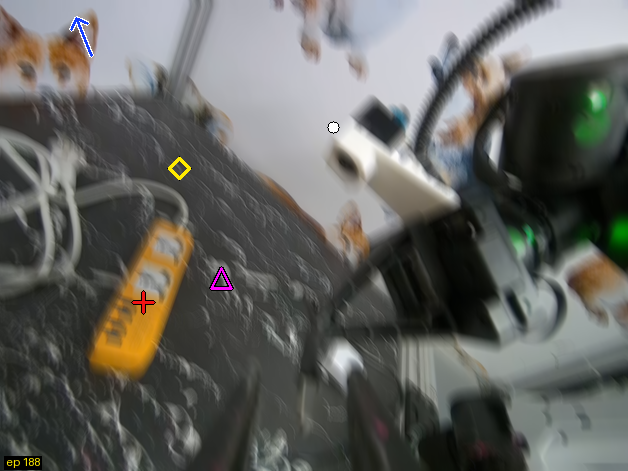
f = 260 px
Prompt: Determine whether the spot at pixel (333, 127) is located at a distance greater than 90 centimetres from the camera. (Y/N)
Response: N

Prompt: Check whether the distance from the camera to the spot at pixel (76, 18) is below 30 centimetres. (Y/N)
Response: N

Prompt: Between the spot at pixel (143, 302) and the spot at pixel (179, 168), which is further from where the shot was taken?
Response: spot at pixel (179, 168)

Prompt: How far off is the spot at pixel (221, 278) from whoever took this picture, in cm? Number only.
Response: 37.8

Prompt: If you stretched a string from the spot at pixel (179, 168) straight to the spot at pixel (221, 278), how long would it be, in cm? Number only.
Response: 21.3

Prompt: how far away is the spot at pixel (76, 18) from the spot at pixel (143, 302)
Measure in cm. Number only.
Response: 42.7

